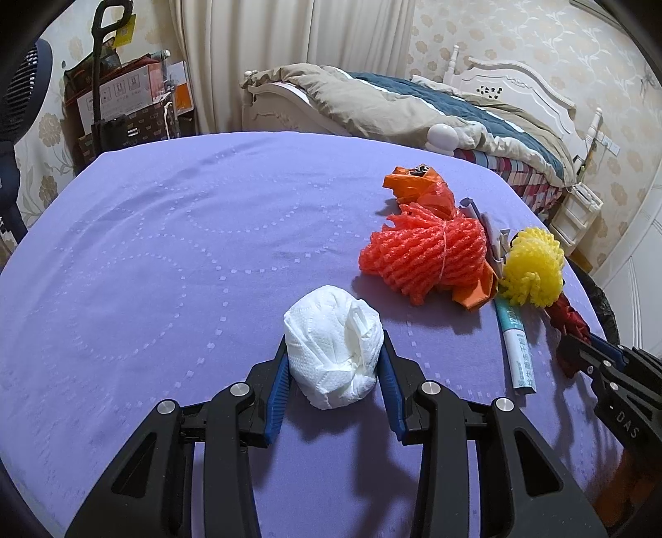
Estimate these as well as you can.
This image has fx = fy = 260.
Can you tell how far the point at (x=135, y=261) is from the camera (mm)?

153mm

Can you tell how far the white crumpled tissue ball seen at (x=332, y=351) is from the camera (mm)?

98mm

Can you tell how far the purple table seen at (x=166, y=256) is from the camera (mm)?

160mm

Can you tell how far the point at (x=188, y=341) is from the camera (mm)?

123mm

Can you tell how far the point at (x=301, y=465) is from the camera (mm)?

91mm

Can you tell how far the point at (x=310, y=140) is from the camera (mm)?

332mm

